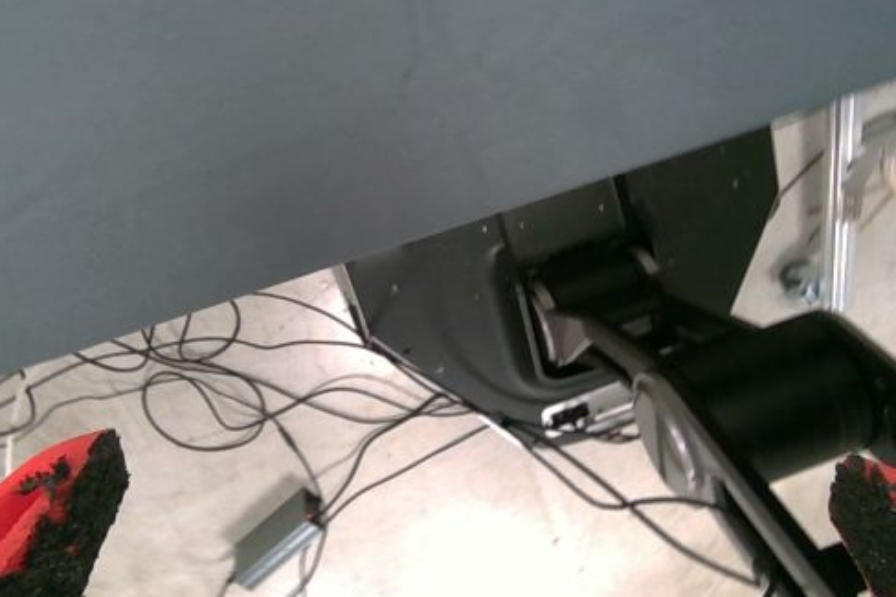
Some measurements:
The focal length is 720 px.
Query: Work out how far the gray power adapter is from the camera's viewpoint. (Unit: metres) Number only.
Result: 1.370
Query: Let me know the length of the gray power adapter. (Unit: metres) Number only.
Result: 0.214
